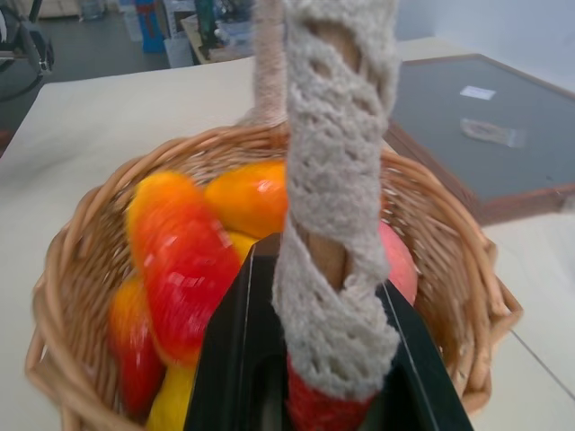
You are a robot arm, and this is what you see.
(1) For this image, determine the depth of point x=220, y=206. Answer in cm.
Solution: 21 cm
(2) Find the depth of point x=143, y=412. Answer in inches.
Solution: 6 in
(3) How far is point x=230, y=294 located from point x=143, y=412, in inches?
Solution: 5 in
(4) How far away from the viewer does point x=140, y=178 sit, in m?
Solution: 0.20 m
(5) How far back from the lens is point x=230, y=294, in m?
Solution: 0.07 m
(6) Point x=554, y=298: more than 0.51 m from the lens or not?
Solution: no
